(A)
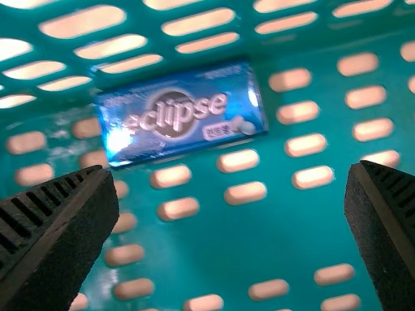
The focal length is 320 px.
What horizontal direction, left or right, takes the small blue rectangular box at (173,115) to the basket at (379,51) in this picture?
Right.
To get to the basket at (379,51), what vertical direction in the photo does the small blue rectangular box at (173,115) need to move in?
Up.
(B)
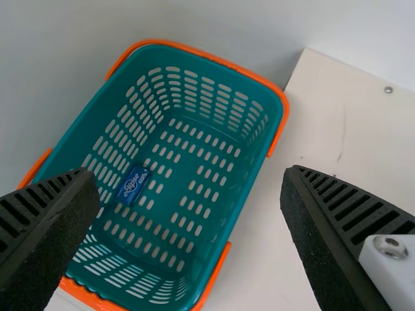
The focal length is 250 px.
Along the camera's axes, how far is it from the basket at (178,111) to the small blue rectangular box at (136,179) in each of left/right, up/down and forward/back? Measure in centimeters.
Left by 7.5 cm, then down by 14.6 cm, then back by 6.7 cm.
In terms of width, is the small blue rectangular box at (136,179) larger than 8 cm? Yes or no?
No.
